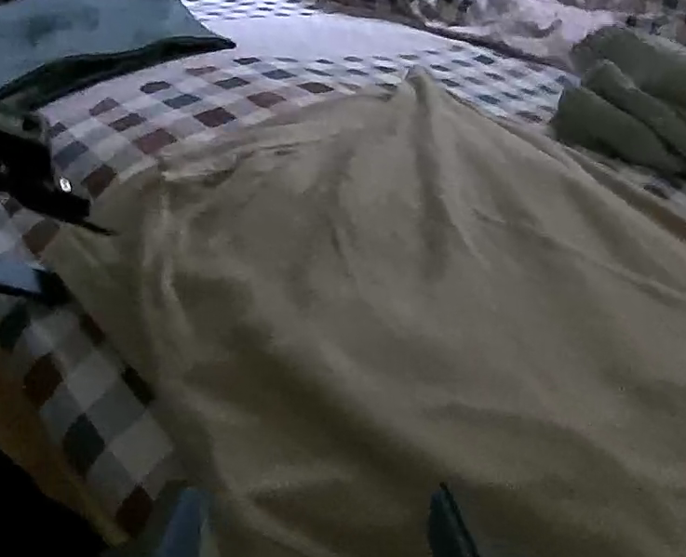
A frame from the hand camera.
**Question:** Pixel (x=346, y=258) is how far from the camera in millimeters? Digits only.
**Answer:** 260

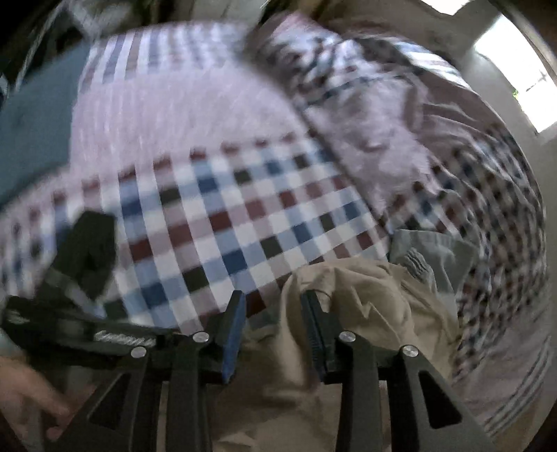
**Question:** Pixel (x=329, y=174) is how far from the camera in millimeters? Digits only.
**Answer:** 317

